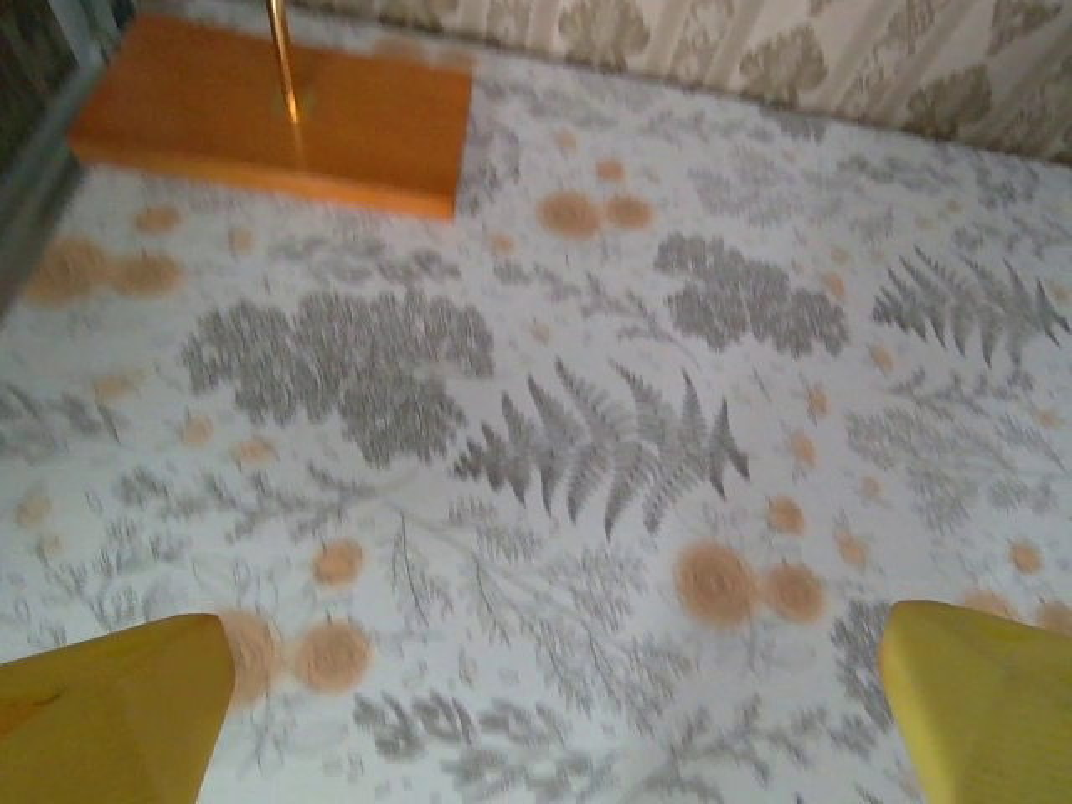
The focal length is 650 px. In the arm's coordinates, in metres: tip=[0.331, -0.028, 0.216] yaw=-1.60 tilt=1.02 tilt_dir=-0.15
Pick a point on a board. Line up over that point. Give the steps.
Board: pixel (186, 109)
Going straight down, the gripper lands at: (459, 750)
Error right in the picture ≈ -0.180 m
Error up in the picture ≈ 0.325 m
Picture right, in the arm's axes = (cos(yaw), sin(yaw)) = (cos(-1.60), sin(-1.60)) = (-0.029, -1.000)
Picture up, in the arm's axes = (-sin(yaw), cos(yaw)) = (1.000, -0.029)
Move = error right · picture right + error up · picture up = -0.180 · (-0.029, -1.000) + 0.325 · (1.000, -0.029) = (0.330, 0.171) m
Target = tip + move = (0.331, -0.028) + (0.330, 0.171) = (0.661, 0.143) m
Length of the move = √(0.330² + 0.171²) = 0.372 m
Lined up before moving (within 0.02 m)? 0.372 ≥ 0.02, so no
